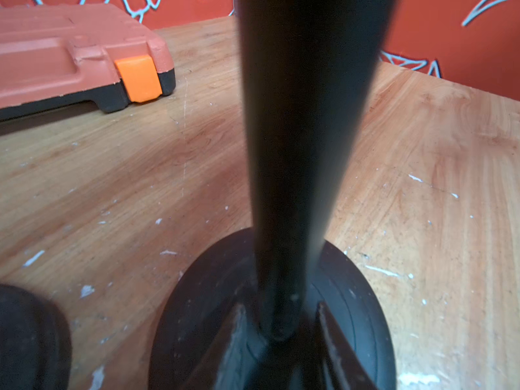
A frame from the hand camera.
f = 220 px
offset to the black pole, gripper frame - right 0.2 inches / up 3.6 inches / back 1.1 inches
